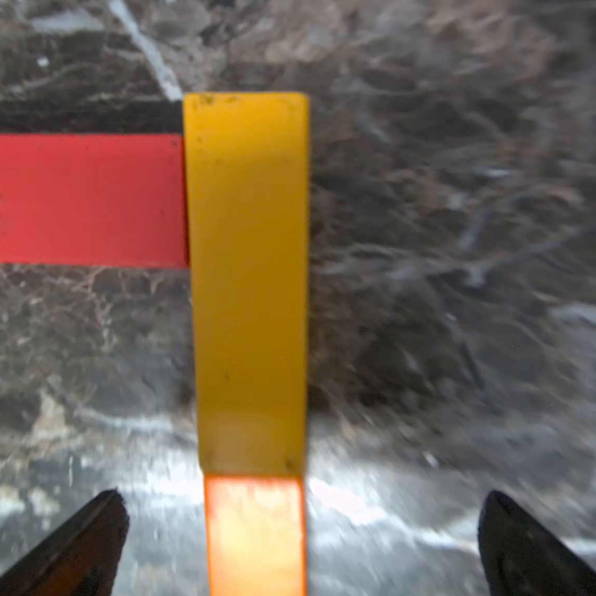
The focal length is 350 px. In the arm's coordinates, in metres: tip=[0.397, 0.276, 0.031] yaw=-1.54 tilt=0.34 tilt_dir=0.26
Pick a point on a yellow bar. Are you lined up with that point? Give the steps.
Yellow bar: pixel (250, 282)
Where the gripper would land: (301, 498)
Error right in the picture ≈ -0.013 m
Error up in the picture ≈ 0.056 m
Picture right, in the arm's axes = (cos(yaw), sin(yaw)) = (cos(-1.54), sin(-1.54)) = (0.031, -1.000)
Picture up, in the arm's axes = (-sin(yaw), cos(yaw)) = (1.000, 0.031)
Move = error right × picture right + error up × picture up = -0.013 × (0.031, -1.000) + 0.056 × (1.000, 0.031) = (0.056, 0.015) m
Goal = tip + move = (0.397, 0.276) + (0.056, 0.015) = (0.453, 0.291) m
Length of the move = √(0.056² + 0.015²) = 0.058 m
Lined up (within 0.02 m)? 0.058 ≥ 0.02, so no
